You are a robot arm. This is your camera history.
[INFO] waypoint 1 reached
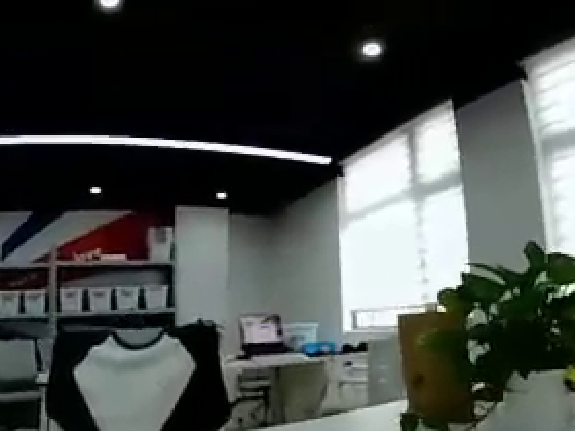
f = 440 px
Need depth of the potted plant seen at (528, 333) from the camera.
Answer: The potted plant seen at (528, 333) sits about 66 centimeters away.
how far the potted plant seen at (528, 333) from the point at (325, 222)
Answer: Around 398 centimeters, point to point.
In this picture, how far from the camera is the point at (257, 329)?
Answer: 316 centimeters.
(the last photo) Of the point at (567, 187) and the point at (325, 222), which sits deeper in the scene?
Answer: The point at (325, 222) is further.
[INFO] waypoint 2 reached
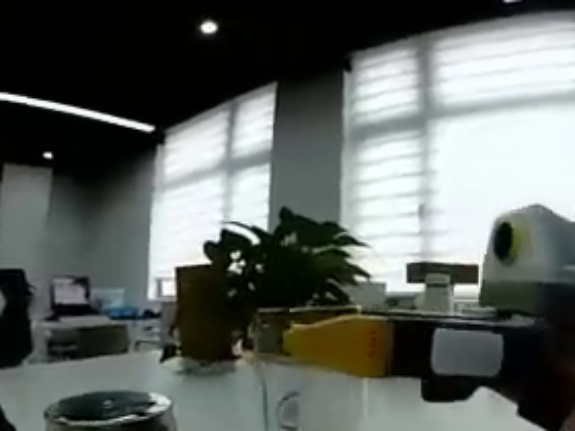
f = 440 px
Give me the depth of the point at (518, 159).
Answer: Maybe 216 centimeters.
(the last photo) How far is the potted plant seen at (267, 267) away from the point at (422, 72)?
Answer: Just about 219 centimeters.
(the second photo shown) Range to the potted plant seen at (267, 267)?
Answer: It's 96 centimeters away.
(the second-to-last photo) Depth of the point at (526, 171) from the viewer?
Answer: Somewhere near 240 centimeters.
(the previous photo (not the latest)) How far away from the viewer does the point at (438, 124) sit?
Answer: Roughly 326 centimeters.
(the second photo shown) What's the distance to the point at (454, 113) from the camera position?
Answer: 246 centimeters, roughly.
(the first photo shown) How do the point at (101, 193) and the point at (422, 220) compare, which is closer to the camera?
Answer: Should be the point at (422, 220).
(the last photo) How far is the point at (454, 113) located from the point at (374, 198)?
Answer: 74 centimeters
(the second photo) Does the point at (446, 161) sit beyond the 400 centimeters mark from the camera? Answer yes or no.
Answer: no
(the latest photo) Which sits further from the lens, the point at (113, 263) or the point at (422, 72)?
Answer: The point at (113, 263), it's more distant.
